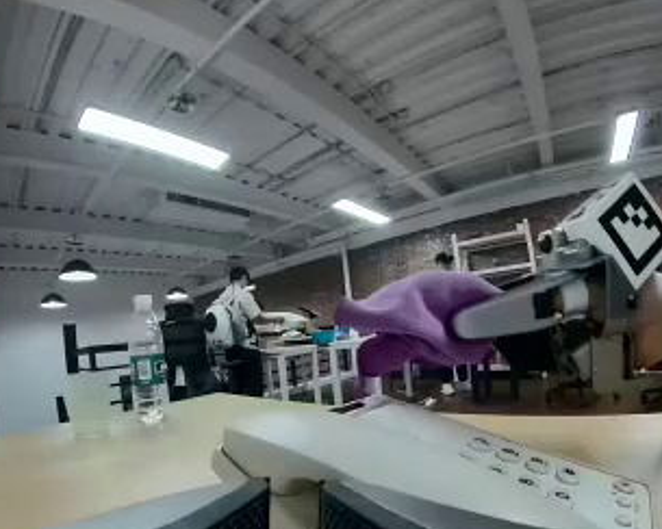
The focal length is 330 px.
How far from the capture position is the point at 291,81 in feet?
8.148

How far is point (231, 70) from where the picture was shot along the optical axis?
2.154 meters

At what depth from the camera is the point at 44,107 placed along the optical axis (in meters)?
2.244

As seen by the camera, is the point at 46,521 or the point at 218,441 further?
the point at 218,441

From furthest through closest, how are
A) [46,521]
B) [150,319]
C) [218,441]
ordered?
[150,319], [218,441], [46,521]

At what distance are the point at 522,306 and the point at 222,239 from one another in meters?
5.933

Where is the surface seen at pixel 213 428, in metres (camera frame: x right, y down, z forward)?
(-0.180, 0.252, 0.442)

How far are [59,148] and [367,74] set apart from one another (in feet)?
9.987

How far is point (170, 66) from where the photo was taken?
92.53 inches

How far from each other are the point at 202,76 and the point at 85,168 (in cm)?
152.5

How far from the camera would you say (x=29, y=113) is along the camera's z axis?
7.233 feet

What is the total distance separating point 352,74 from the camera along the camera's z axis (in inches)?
115.68

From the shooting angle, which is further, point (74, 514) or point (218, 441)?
point (218, 441)

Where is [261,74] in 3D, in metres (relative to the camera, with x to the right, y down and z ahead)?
(-0.466, -1.397, 2.260)

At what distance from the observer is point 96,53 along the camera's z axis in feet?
6.522

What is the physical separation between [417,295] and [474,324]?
48mm

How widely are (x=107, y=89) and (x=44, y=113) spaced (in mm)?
682

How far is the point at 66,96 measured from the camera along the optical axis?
224.5 centimetres

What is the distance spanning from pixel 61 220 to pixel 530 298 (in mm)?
5571

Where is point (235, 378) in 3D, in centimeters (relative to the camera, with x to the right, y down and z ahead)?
(-79.9, 95.0, 255.0)

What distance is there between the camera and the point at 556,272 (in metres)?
0.242

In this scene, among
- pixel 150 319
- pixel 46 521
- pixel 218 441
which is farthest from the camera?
pixel 150 319
